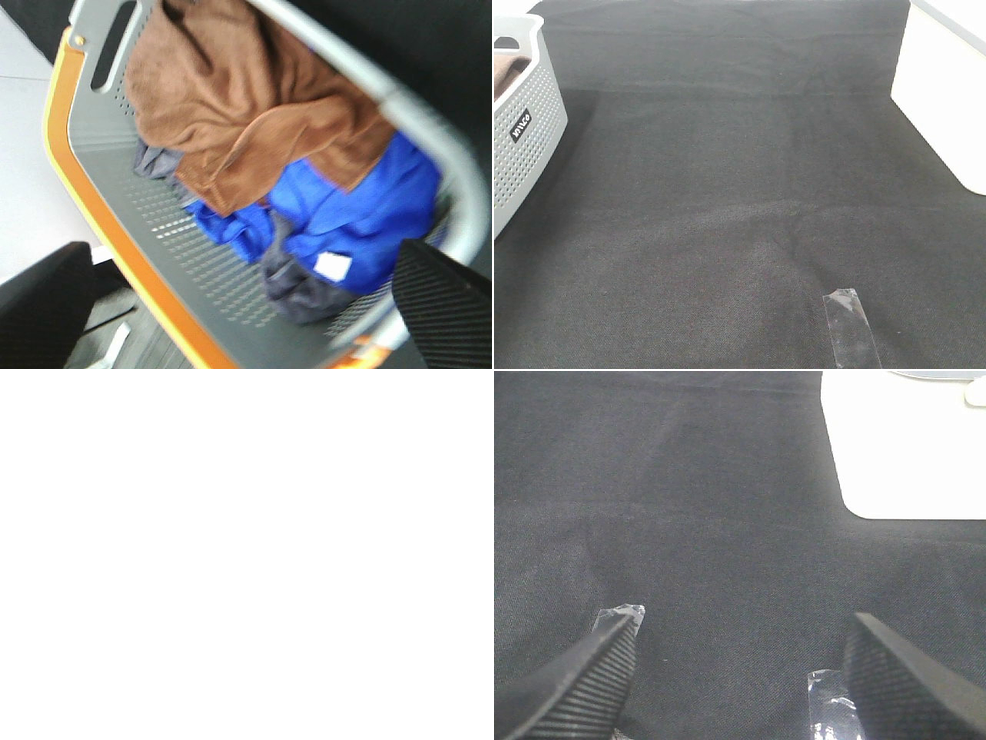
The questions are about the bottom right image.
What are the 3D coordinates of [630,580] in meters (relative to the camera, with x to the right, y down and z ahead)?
(-0.117, 0.041, 0.413)

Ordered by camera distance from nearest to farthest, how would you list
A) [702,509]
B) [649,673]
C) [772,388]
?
[649,673], [702,509], [772,388]

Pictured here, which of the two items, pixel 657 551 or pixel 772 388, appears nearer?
pixel 657 551

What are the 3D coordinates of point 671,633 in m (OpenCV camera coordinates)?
(-0.067, 0.088, 0.374)

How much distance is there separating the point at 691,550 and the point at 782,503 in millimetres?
133

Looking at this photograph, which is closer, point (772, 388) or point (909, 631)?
point (909, 631)

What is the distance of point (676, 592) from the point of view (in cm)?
40.2

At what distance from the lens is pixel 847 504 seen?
1.570ft

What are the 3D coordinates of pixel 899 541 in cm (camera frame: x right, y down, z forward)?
(18.3, 0.0, 44.4)

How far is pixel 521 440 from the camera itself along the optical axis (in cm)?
57.1

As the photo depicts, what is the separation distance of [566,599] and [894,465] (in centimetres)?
36.3

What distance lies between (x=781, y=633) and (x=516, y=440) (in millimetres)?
479

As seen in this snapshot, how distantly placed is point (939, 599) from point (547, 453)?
535 mm

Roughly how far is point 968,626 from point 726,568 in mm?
246

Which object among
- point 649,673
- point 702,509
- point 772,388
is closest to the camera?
point 649,673

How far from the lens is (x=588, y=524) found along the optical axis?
0.464m

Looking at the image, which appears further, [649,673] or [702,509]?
[702,509]

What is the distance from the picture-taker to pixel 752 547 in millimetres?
440

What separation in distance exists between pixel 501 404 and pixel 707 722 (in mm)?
606

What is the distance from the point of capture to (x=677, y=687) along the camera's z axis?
13.42 inches

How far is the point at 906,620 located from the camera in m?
0.380

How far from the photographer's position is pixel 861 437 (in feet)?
1.279

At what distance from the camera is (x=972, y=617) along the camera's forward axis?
382 mm
